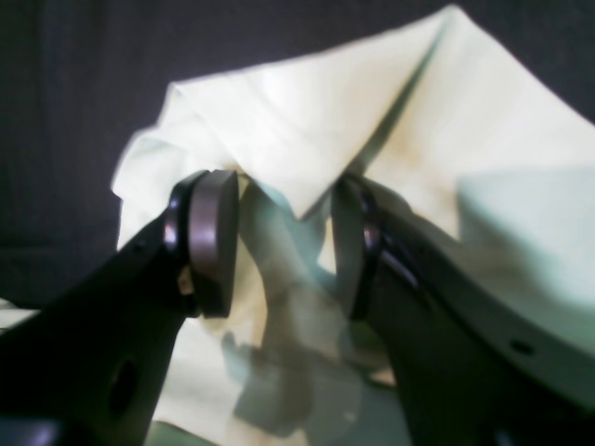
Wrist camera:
Input: Estimate the camera's range to point x=55, y=265. No need to be exact.
Output: Somewhere near 245 mm.
Input: Distance of point x=56, y=244 from the lens? No need to be exact.
Output: Maybe 236 mm.
Input: How far into the scene is point x=546, y=120, counting from the camera? No need to be exact.
Output: Its depth is about 94 mm.
Input: What's the camera's distance to point x=458, y=144? No need to be exact.
Output: Looks like 103 mm.
Input: Depth-wise, point x=528, y=122 or point x=58, y=234: which comes first?
Output: point x=528, y=122
